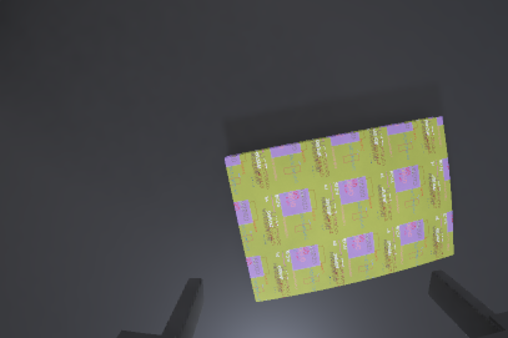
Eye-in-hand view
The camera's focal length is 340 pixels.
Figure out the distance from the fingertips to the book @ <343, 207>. The gap from the gripper tips to the book @ <343, 207> is around 0.161 meters.
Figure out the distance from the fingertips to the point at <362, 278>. The gap from the gripper tips to the point at <362, 278> is around 0.183 meters.
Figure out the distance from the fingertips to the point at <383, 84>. The gap from the gripper tips to the point at <383, 84> is around 0.218 meters.
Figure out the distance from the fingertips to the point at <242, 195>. The gap from the gripper tips to the point at <242, 195> is around 0.160 meters.
